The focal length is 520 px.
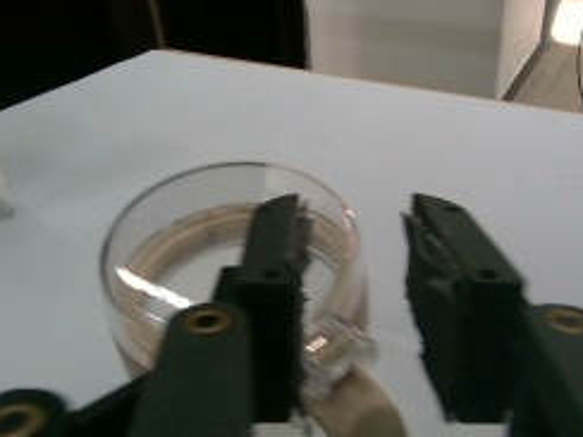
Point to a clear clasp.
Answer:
(333,357)

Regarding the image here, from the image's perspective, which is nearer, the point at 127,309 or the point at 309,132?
the point at 127,309

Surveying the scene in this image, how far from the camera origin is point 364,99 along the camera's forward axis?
49.2 centimetres

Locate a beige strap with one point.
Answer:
(376, 433)

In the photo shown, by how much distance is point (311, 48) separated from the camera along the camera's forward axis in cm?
193.2

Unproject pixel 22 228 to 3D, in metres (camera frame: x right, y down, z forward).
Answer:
(-0.187, 0.006, 0.369)

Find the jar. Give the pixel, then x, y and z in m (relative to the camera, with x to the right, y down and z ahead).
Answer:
(166, 244), at (-0.043, 0.009, 0.180)

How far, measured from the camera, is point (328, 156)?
40.7 cm

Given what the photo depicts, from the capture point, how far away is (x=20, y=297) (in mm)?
310

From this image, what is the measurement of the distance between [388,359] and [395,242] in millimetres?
88

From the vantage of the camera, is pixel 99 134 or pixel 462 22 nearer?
pixel 99 134

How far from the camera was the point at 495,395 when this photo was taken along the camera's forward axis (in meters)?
0.079

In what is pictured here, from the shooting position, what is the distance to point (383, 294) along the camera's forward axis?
0.279m

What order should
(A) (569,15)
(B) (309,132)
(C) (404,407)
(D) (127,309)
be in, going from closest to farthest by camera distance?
(D) (127,309) < (C) (404,407) < (B) (309,132) < (A) (569,15)

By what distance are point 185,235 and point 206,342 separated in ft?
0.393

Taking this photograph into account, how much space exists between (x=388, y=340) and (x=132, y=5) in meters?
1.527

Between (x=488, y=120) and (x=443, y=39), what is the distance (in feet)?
4.552

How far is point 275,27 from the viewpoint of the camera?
69.10 inches

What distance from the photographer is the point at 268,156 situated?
16.43 inches

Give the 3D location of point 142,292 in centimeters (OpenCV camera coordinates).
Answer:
(-4.6, 2.3, 16.4)
